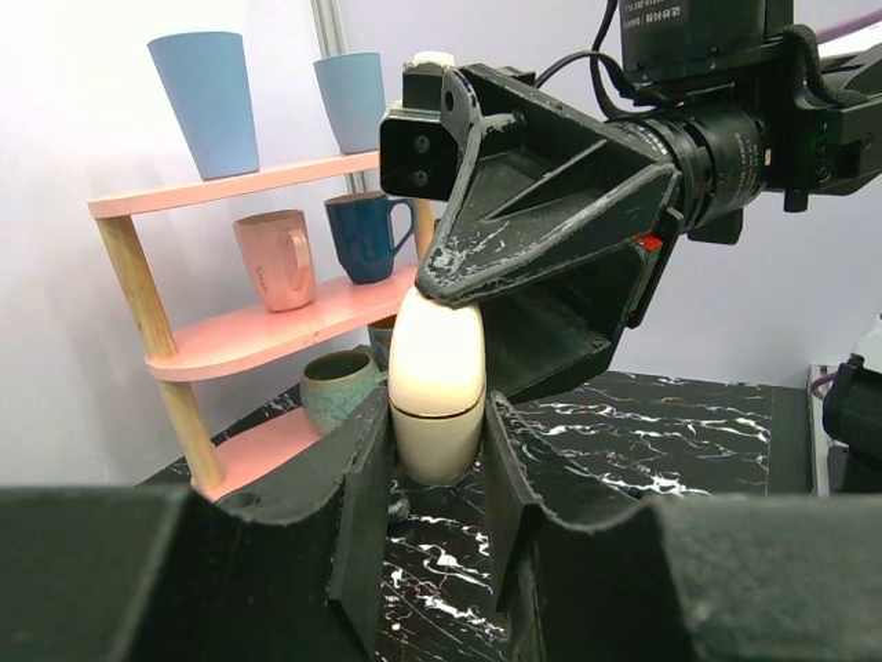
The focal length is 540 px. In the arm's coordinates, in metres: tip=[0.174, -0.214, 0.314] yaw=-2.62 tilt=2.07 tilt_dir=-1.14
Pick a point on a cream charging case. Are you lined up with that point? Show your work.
Cream charging case: pixel (436, 352)
Going straight down, the gripper lands at: (436, 405)
Offset right in the picture ≈ 0.003 m
Offset up in the picture ≈ -0.020 m (measured parallel to the ground, though from here the point appears above the landing spot)
Picture right, in the arm's axes = (cos(yaw), sin(yaw)) = (cos(-2.62), sin(-2.62)) = (-0.867, -0.498)
Picture up, in the arm's axes = (-sin(yaw), cos(yaw)) = (0.498, -0.867)
Move = offset right · picture right + offset up · picture up = 0.003 · (-0.867, -0.498) + (-0.020) · (0.498, -0.867) = (-0.013, 0.016) m
Target = tip + move = (0.174, -0.214) + (-0.013, 0.016) = (0.161, -0.198) m
Length of the move = √((-0.013)² + 0.016²) = 0.021 m
Lined up (within 0.02 m)? 0.021 ≥ 0.02, so no
